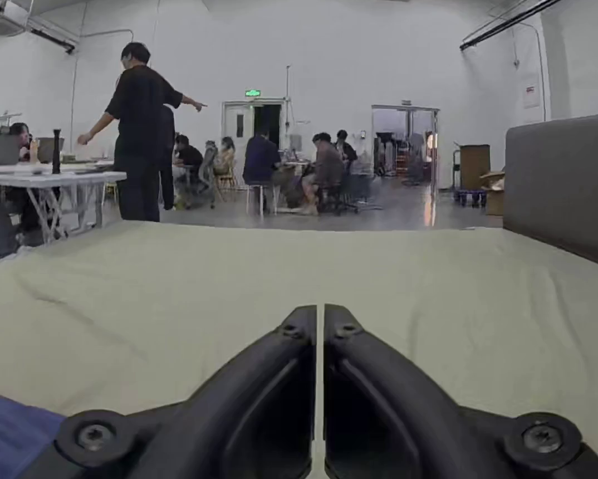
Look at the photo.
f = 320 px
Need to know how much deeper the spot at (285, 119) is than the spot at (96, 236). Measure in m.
5.618 m
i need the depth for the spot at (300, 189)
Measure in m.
4.536 m
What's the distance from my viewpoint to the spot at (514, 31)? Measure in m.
5.925 m
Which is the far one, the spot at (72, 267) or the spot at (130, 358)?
The spot at (72, 267)
